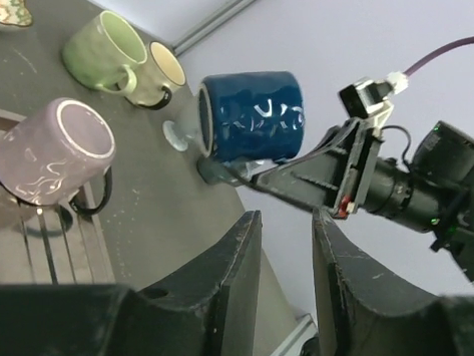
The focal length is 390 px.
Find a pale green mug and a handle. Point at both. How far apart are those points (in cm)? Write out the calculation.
Pale green mug: at (102, 53), depth: about 54.5 cm
Handle: at (164, 88), depth: about 64.7 cm
Difference across the image: about 6.4 cm
Depth difference = 64.7 - 54.5 = 10.2 cm
Total distance = sqrt(difference across the image^2 + depth difference^2) = sqrt(6.4^2 + 10.2^2) = 12.0 cm
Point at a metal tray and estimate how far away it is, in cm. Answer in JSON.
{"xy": [31, 253], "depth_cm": 37.9}
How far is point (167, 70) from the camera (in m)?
0.67
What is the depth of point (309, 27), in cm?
90.6
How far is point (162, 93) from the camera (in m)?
0.65
